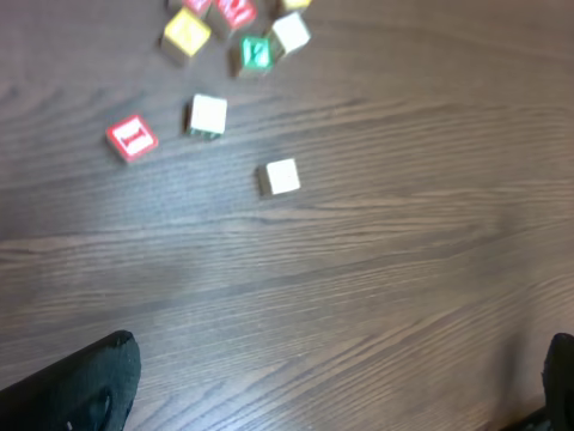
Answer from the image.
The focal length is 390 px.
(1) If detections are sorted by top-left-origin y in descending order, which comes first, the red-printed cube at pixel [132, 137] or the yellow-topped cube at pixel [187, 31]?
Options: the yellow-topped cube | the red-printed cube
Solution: the red-printed cube
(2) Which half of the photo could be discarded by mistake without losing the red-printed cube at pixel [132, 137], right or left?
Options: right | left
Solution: right
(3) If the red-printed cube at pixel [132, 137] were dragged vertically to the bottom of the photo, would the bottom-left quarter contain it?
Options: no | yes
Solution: yes
